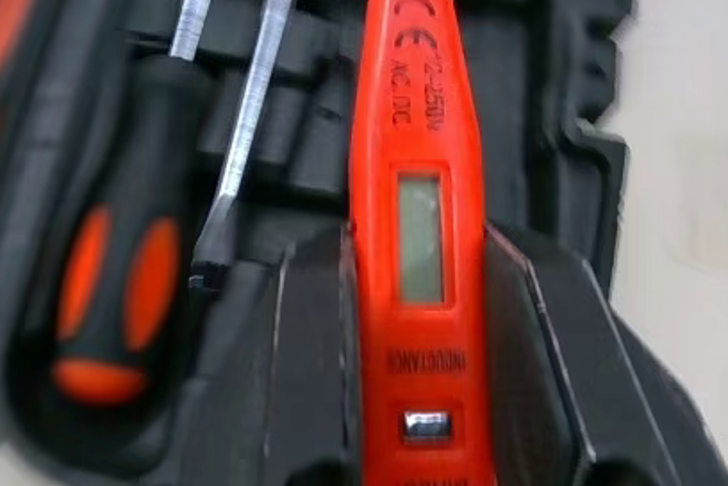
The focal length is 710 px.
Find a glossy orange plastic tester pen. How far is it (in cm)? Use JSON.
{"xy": [416, 152], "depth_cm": 9.2}
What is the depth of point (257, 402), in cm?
6.2
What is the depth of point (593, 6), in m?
0.217
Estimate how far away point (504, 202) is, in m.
0.204
